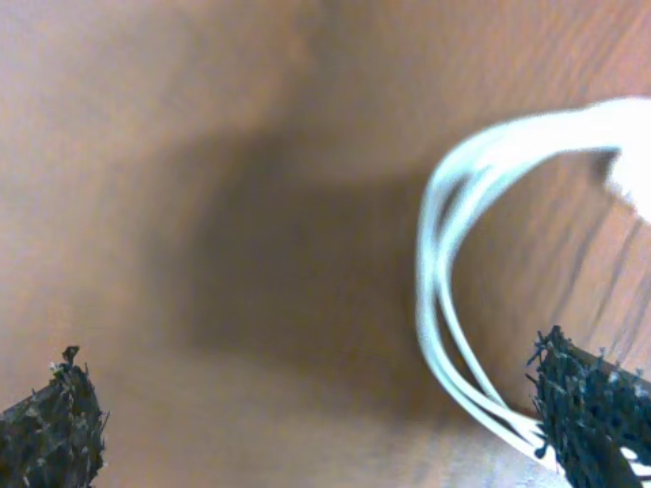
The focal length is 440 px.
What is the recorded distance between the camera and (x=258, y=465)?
5.98 inches

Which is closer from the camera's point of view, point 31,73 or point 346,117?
point 346,117

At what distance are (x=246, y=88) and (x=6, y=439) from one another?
15.1cm

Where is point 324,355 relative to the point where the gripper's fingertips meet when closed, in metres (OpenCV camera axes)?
(0.005, 0.004, 0.058)

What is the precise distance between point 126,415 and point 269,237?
0.089 meters

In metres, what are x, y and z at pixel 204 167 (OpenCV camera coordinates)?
(-0.050, -0.032, 0.180)

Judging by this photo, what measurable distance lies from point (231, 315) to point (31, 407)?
9.0 cm

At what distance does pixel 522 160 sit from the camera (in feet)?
0.490

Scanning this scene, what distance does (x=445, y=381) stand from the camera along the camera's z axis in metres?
0.142

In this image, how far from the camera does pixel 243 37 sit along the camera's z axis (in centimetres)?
18.7

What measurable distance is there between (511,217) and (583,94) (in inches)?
1.89

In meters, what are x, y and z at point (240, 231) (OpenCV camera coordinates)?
(-0.033, -0.005, 0.170)

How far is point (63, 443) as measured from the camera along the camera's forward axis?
0.082 metres

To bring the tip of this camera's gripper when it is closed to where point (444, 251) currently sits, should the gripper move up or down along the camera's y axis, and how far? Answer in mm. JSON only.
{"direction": "up", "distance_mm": 32}

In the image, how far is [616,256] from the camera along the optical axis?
138 mm

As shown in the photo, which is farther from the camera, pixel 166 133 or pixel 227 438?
pixel 166 133

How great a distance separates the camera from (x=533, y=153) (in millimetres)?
149

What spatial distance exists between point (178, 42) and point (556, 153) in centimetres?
16.3

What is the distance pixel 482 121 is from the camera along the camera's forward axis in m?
0.155

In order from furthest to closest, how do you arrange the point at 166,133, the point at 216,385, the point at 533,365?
1. the point at 166,133
2. the point at 216,385
3. the point at 533,365

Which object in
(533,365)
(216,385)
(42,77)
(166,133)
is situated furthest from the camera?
(42,77)

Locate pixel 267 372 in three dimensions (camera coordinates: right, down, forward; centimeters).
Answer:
(-2.1, 4.6, 15.7)

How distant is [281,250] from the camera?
16.4 cm

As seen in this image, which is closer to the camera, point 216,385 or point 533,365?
point 533,365

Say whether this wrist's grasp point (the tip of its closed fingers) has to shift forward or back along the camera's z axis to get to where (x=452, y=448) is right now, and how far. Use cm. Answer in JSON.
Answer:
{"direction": "forward", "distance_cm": 4.4}

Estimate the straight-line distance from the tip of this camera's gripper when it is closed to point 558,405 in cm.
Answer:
4.9

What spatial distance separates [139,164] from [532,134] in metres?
0.156
